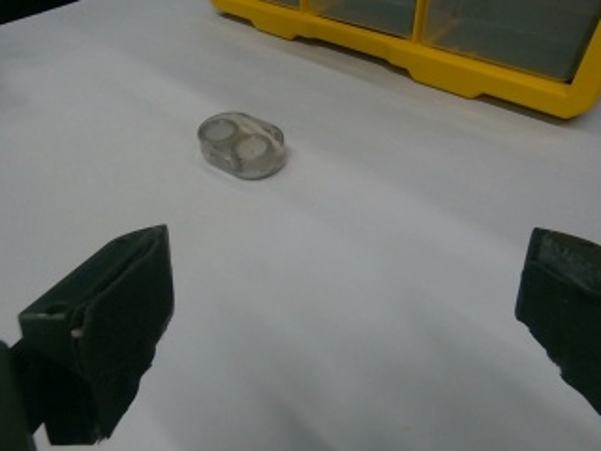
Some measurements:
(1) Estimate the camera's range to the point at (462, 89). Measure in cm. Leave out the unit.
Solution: 31.1
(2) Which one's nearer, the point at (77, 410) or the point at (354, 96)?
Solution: point at (77, 410)
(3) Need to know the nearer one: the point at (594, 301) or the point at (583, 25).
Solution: point at (594, 301)
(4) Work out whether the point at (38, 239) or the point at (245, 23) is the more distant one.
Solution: point at (245, 23)
